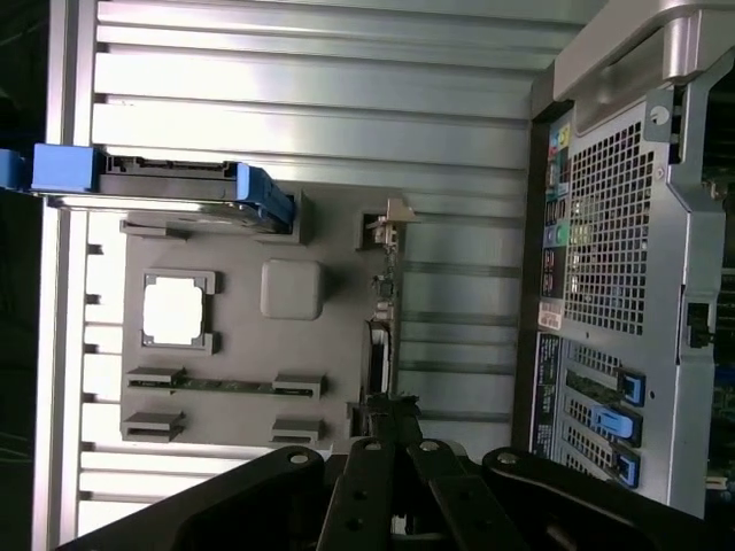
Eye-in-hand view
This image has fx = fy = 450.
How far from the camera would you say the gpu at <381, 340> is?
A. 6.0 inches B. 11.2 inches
B
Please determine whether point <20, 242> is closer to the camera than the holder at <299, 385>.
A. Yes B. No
B
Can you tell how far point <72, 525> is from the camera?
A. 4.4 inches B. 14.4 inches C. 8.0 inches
B
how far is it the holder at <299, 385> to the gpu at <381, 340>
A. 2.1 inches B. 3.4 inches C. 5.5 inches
B
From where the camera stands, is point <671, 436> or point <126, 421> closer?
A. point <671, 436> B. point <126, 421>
A
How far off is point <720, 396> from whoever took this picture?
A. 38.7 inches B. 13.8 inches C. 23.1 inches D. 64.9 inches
B
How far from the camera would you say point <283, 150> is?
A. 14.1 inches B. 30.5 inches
A
